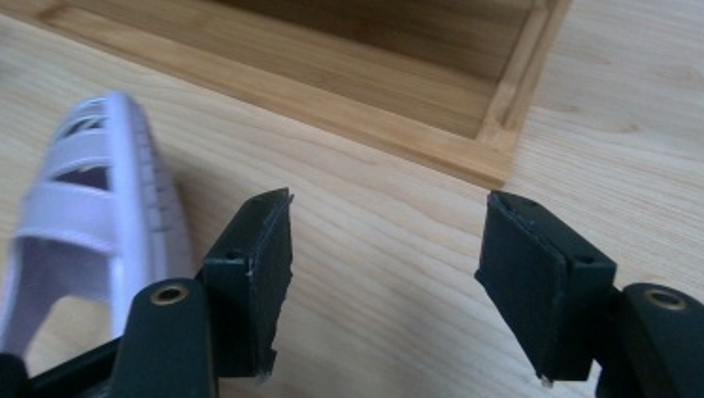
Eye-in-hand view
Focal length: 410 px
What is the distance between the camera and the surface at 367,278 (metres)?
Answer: 0.172 m
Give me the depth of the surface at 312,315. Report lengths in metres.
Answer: 0.162 m
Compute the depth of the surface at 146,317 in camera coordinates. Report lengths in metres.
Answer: 0.060 m
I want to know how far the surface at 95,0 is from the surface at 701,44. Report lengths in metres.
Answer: 0.424 m
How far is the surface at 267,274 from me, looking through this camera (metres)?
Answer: 0.077 m
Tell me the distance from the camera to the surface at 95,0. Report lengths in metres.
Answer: 0.294 m
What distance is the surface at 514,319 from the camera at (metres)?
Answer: 0.089 m
